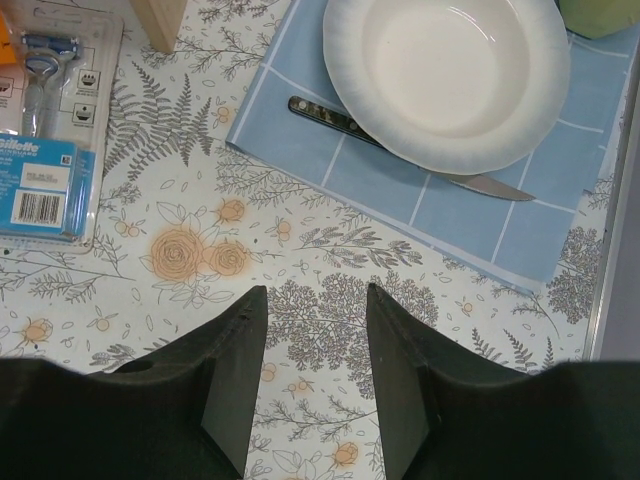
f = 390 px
**Question:** So is the spot at pixel (431, 288) further from the camera than 70 cm, would you say? Yes or no?
**Answer:** No.

**Question:** How far is the spot at pixel (61, 62) from where the picture was taken?
**Answer:** 30.4 cm.

**Question:** Is the spot at pixel (559, 45) in excess of 20 cm from the lens? Yes or no?
**Answer:** Yes.

**Question:** Could you work out the distance between the spot at pixel (9, 170) and the spot at pixel (559, 45)?
**Answer:** 44.7 cm.

**Question:** How far does the spot at pixel (163, 96) lie from the point of view of this shot?
**Answer:** 32.2 cm.

